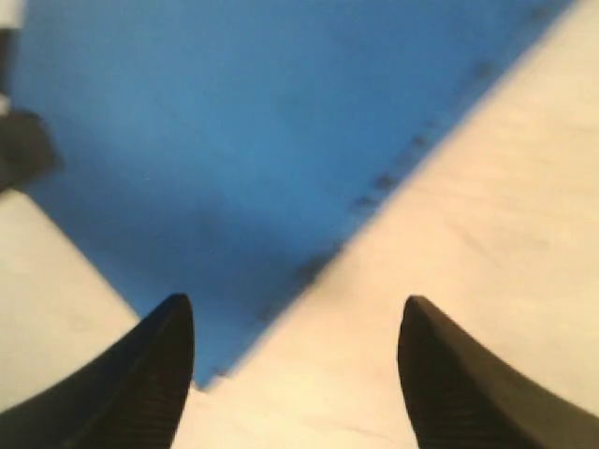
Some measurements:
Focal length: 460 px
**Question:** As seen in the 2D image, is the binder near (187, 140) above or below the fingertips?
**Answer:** above

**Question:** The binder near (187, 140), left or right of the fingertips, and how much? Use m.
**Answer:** left 0.039 m

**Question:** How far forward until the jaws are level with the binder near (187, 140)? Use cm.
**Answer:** 6.3 cm

